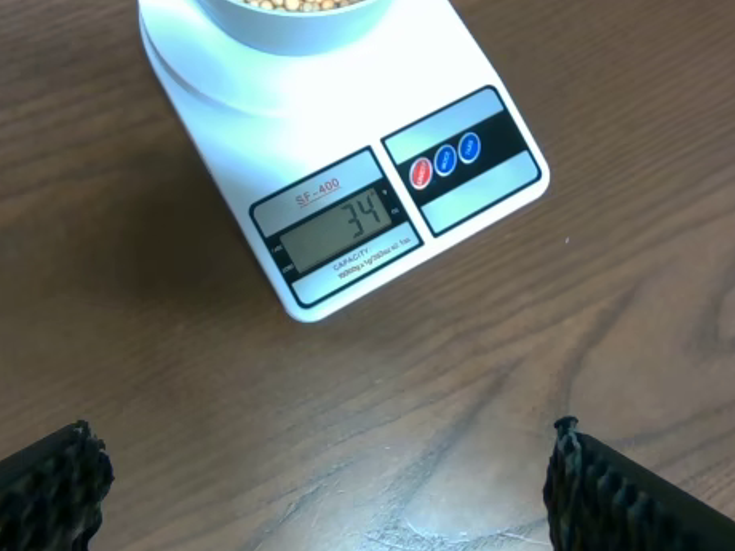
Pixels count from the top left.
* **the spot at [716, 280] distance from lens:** 11.4in.
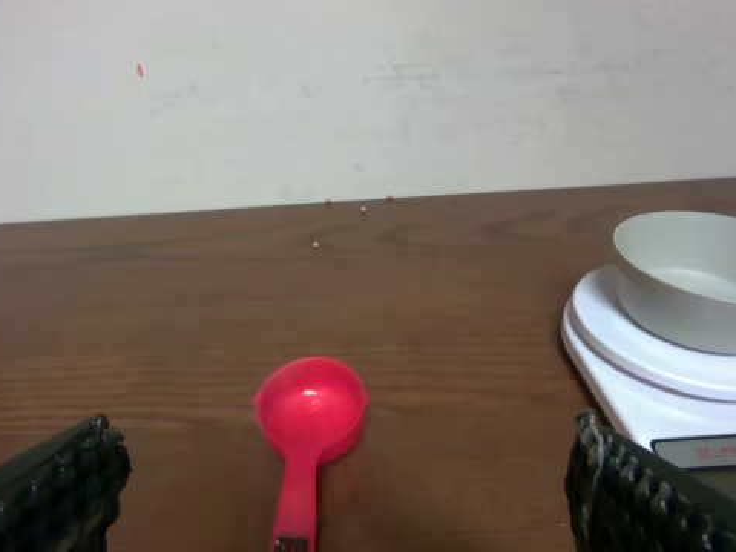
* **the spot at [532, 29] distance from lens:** 21.0in.
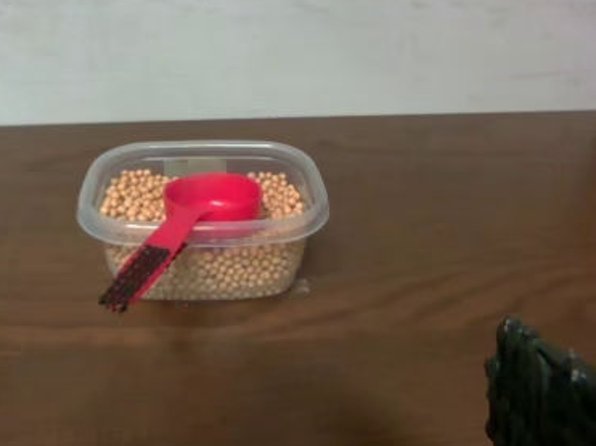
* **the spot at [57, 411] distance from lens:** 10.5in.
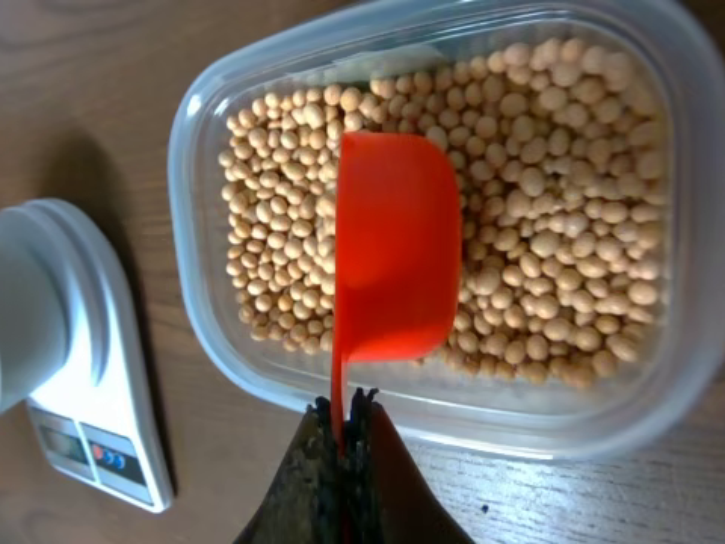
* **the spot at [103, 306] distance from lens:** 11.5in.
